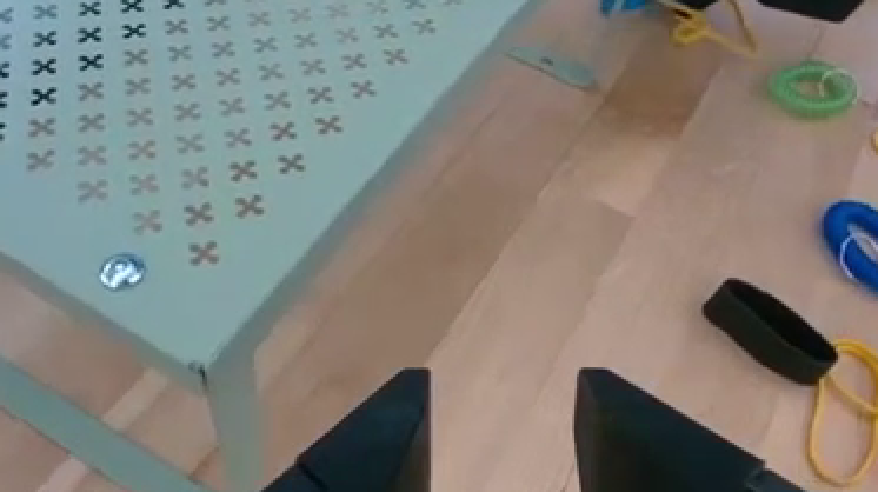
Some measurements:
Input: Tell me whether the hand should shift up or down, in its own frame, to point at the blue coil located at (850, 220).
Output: In the gripper's frame, the vertical direction toward the blue coil located at (850, 220) is down.
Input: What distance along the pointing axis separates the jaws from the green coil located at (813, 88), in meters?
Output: Still 0.374 meters.
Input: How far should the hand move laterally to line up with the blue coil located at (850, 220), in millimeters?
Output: About 209 millimeters right.
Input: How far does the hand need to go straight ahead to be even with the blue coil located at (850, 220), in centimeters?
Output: 28.7 centimeters ahead.
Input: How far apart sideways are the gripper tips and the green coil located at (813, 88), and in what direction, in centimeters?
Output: For the green coil located at (813, 88): 22.0 centimeters right.
